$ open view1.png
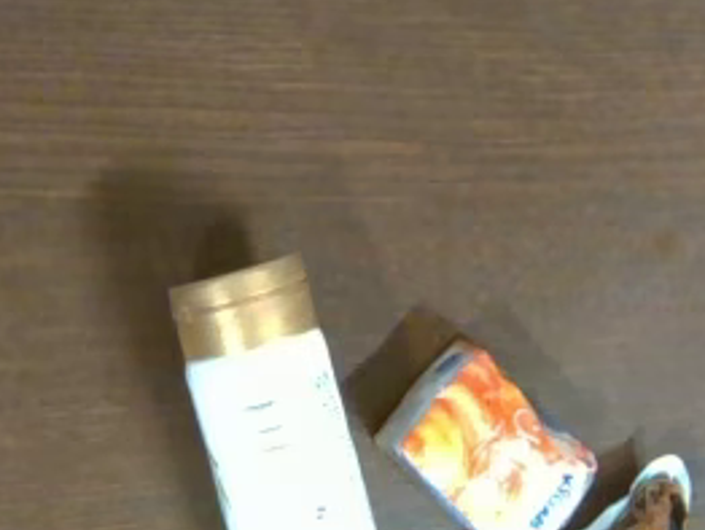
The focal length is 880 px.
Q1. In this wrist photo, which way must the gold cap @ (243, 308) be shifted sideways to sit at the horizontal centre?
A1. right

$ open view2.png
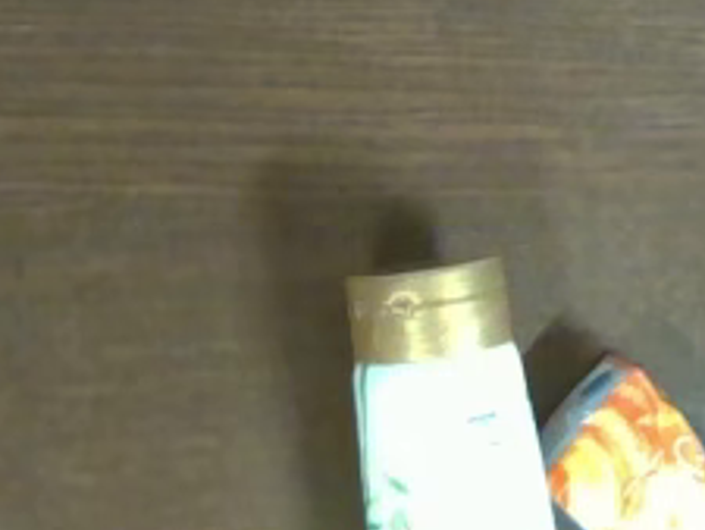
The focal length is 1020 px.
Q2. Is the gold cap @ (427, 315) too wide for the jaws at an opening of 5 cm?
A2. nope

